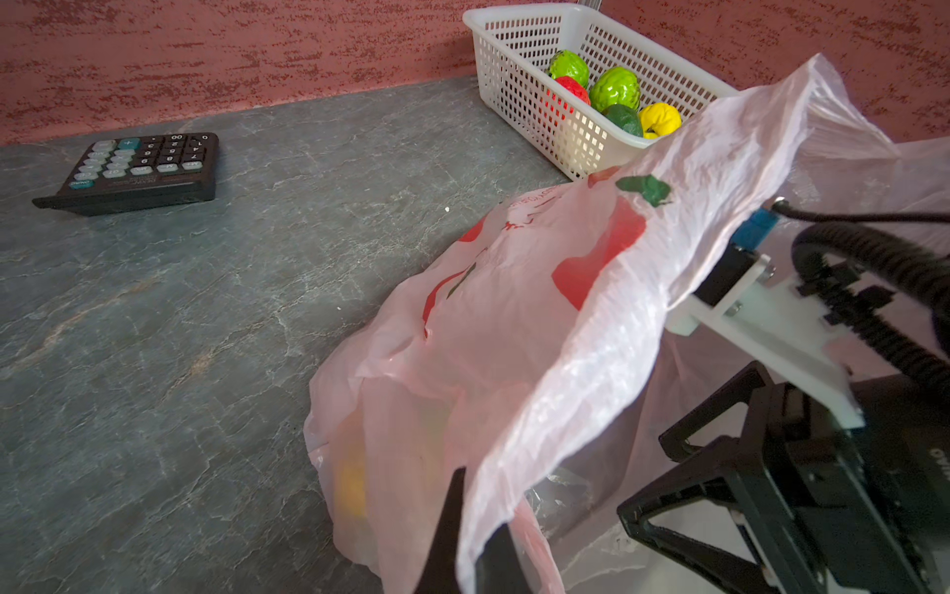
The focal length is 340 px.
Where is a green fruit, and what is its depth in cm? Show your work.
Location: (569, 65)
Edge pixels: (550, 61), (589, 73)
Apparent span = sqrt((589 - 550)^2 + (73 - 61)^2) = 41 px
Real span: about 6.5 cm
Depth = focal length * real span / apparent span = 340 * 6.5 / 41 = 53.9 cm
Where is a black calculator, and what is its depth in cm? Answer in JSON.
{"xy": [130, 174], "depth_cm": 33.1}
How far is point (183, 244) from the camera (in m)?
0.321
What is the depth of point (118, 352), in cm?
25.8
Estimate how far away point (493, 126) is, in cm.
52.3
